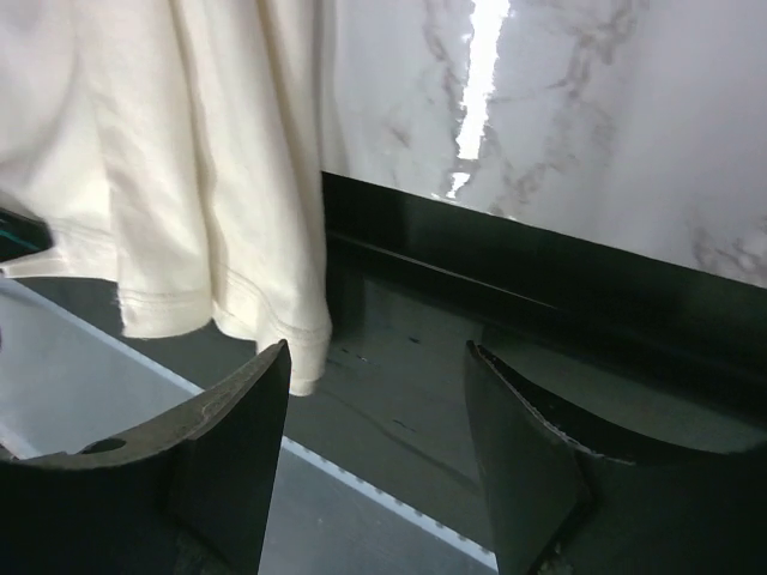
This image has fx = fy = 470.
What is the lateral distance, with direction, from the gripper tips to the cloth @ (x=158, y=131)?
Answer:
left by 0.073 metres
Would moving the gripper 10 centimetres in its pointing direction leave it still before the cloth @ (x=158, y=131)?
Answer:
no
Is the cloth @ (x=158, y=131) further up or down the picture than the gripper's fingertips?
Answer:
up
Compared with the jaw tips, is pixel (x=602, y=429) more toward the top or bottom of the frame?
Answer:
bottom
